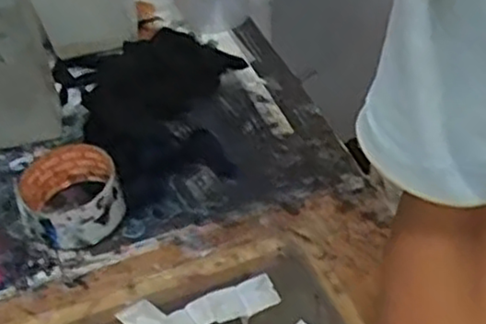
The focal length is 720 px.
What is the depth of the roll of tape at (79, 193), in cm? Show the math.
Edges: (15, 197), (124, 197)
Actual size ≈ 9.3 cm
Apparent size = 124 - 15 = 109 px
Distance = focal length · actual size / apparent size = 720 · 9.3 / 109 = 61.4 cm
